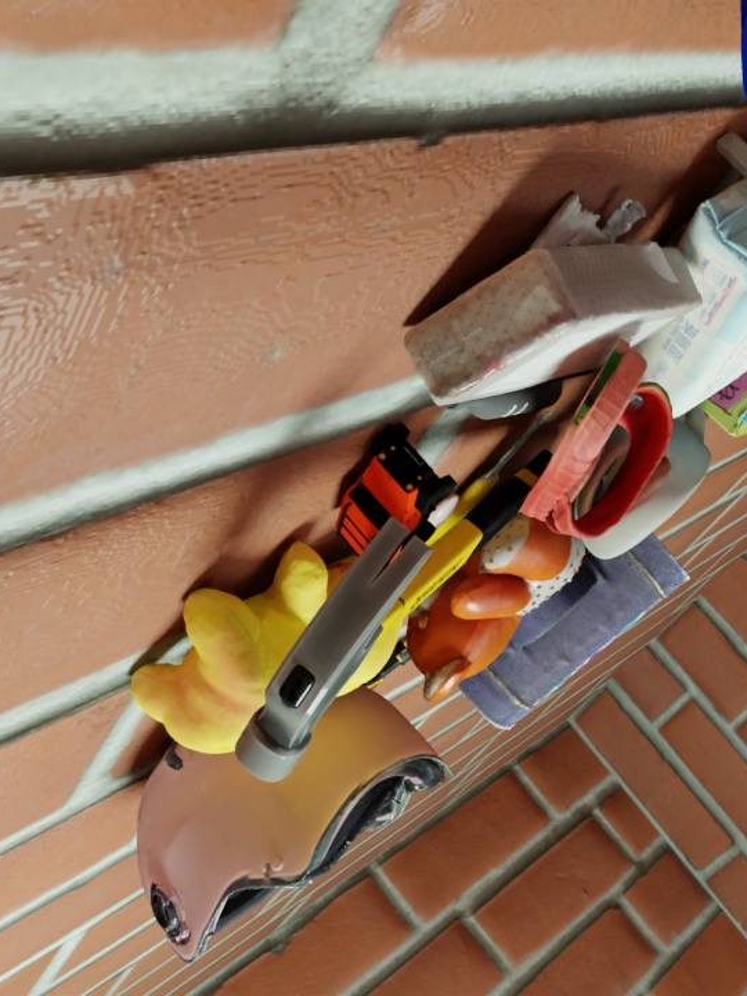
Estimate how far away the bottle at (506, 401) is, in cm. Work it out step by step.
Opposite edges: (449, 410), (562, 382)
Physical size parallel to the image plane ≈ 6.9 cm
Apparent size = √((562 - 449)² + (410 - 382)²) = 116 px
Focal length ≈ 1270 px
Distance from the camera = focal length · physical size / apparent size = 1270 · 6.9 / 116 = 75.5 cm
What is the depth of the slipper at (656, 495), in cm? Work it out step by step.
Opposite edges: (704, 414), (594, 557)
Physical size parallel to the image plane ≈ 13.6 cm
Apparent size = √((704 - 594)² + (557 - 414)²) = 180 px
Distance from the camera = focal length · physical size / apparent size = 1270 · 13.6 / 180 = 96.0 cm
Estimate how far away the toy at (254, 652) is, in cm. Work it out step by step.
Opposite edges: (167, 732), (407, 612)
Physical size parallel to the image plane ≈ 16.9 cm
Apparent size = √((407 - 167)² + (732 - 612)²) = 268 px
Distance from the camera = focal length · physical size / apparent size = 1270 · 16.9 / 268 = 80.1 cm
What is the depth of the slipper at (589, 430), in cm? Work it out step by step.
Opposite edges: (645, 359), (546, 526)
Physical size parallel to the image plane ≈ 11.6 cm
Apparent size = √((645 - 546)² + (526 - 359)²) = 194 px
Distance from the camera = focal length · physical size / apparent size = 1270 · 11.6 / 194 = 75.9 cm
